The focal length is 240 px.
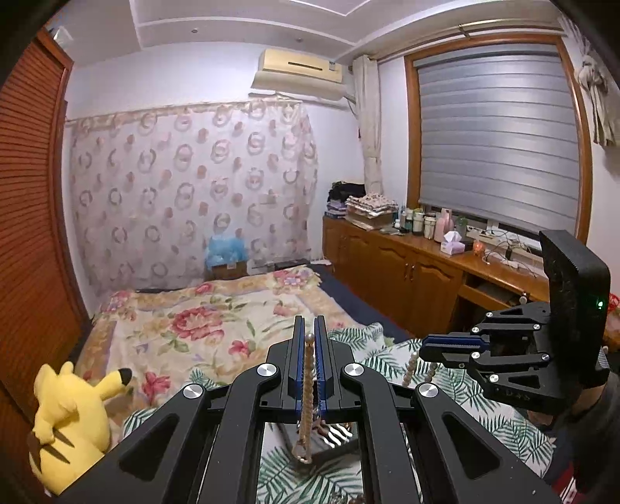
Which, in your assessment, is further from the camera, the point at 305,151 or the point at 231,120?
the point at 305,151

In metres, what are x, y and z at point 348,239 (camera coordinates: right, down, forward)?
(0.338, -0.220, 2.086)

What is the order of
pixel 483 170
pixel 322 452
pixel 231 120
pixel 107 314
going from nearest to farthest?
pixel 322 452, pixel 107 314, pixel 483 170, pixel 231 120

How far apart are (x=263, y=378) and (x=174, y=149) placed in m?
2.10

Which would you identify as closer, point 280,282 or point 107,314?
point 107,314

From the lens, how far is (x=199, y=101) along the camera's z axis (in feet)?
4.96

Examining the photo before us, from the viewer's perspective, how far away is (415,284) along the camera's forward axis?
1.48 m

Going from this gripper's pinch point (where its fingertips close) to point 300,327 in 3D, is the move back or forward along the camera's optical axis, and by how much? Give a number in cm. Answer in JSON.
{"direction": "back", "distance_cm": 1.9}

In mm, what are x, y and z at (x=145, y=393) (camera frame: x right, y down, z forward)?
(-565, 443, 583)

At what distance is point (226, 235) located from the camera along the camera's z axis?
203.7 cm

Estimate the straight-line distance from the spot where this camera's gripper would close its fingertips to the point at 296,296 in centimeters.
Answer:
122.2

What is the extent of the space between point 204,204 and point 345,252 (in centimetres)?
132.8

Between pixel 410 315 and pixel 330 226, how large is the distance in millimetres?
1168

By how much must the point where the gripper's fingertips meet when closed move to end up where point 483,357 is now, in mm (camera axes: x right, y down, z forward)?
(131, 36, 5)

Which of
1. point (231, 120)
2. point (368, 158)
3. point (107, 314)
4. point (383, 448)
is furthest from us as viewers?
point (368, 158)

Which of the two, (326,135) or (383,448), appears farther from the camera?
(326,135)

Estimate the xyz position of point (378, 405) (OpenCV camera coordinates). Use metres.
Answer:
(0.021, 0.043, 0.061)

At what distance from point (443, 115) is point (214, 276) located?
7.664 feet

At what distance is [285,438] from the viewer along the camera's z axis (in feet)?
0.98

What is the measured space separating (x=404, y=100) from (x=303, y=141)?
104.4 cm

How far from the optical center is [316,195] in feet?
7.53

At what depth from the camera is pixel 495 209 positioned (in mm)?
1276

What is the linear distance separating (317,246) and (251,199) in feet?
2.74

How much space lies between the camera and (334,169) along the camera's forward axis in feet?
7.50

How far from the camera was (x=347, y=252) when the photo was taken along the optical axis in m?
2.14

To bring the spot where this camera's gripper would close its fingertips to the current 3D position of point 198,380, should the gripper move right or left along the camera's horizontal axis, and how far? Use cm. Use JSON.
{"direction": "left", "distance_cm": 35.8}

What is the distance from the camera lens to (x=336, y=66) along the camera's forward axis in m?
1.76
